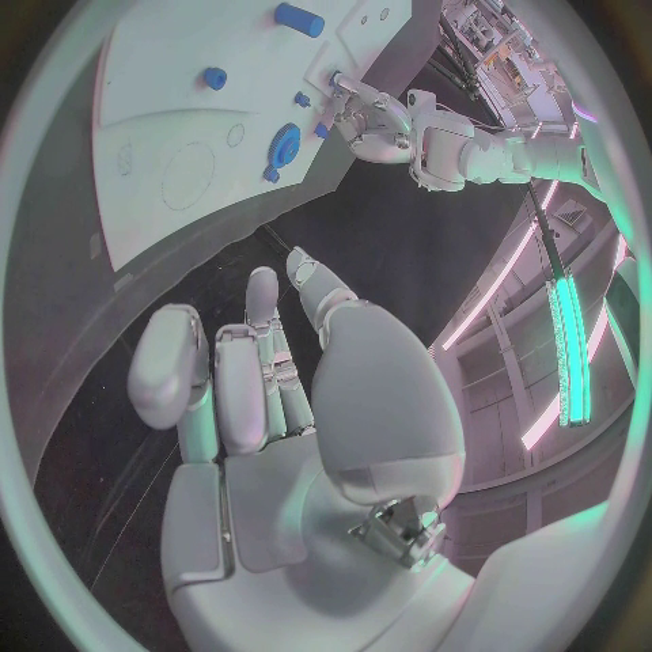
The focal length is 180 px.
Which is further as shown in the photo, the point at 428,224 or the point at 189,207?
the point at 428,224

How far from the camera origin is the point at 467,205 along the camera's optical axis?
81.9 centimetres

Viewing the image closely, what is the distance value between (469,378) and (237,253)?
3.09 metres

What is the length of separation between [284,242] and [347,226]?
1.134ft

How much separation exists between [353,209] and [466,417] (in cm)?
270.3

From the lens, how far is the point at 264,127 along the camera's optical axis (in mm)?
167

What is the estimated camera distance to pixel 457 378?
208.6 cm

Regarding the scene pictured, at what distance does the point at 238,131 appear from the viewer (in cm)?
14.2

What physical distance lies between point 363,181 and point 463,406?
2.65 m

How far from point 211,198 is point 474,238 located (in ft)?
4.55

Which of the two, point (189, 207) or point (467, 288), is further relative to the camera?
point (467, 288)

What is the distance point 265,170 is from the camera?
0.777 feet

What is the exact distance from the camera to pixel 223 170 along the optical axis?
0.17 meters

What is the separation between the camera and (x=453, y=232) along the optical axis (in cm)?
89.6

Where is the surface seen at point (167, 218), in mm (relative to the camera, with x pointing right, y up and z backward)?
(-157, 90, -138)

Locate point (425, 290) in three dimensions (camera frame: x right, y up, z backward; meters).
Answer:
(0.675, 0.183, -1.042)

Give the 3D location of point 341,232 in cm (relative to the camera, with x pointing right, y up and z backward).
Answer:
(12.1, 40.9, -95.4)

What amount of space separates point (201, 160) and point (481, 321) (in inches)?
132.73

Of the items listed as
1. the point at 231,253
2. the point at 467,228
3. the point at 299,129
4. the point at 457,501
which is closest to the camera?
the point at 299,129

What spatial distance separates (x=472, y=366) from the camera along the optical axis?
6.988 feet

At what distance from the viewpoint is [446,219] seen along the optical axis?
0.87 meters

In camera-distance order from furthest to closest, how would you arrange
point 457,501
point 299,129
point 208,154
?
1. point 457,501
2. point 299,129
3. point 208,154

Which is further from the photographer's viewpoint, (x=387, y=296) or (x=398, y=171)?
(x=387, y=296)
